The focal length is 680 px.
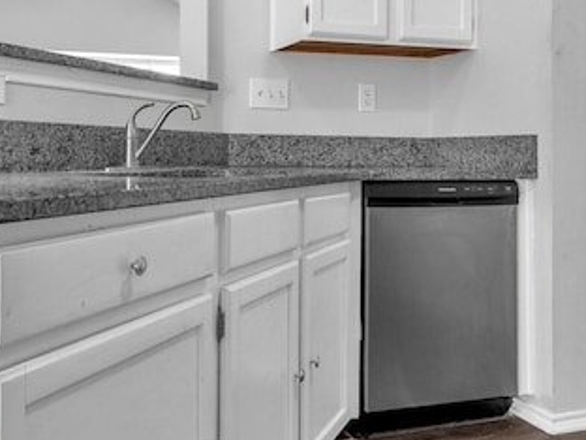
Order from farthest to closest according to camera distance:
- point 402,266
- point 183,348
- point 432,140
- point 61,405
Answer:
1. point 432,140
2. point 402,266
3. point 183,348
4. point 61,405

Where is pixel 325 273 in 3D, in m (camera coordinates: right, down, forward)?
(0.08, 0.14, 1.91)

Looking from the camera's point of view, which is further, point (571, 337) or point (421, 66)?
point (421, 66)

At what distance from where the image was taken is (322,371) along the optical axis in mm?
1901

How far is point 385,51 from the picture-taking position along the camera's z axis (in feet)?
8.71

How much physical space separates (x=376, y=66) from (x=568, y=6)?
74 centimetres

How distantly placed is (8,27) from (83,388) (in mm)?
5856

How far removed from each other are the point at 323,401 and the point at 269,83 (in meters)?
1.22

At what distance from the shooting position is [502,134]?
8.20 ft

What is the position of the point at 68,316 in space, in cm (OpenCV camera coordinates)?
(-29, 13, 88)

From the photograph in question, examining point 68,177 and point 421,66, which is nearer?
point 68,177

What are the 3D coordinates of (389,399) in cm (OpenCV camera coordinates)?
(29, 55, 221)

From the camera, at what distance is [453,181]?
7.31 feet

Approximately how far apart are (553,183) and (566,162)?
9cm

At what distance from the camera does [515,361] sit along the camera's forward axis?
240cm

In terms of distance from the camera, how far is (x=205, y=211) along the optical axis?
1.26m

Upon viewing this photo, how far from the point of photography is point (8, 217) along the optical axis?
2.46 ft

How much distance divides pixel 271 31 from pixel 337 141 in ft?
1.67

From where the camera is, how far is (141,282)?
104 cm

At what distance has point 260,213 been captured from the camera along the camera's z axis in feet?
4.82

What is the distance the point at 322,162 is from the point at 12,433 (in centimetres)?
200

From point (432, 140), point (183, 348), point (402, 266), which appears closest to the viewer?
point (183, 348)

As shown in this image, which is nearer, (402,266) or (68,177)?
(68,177)
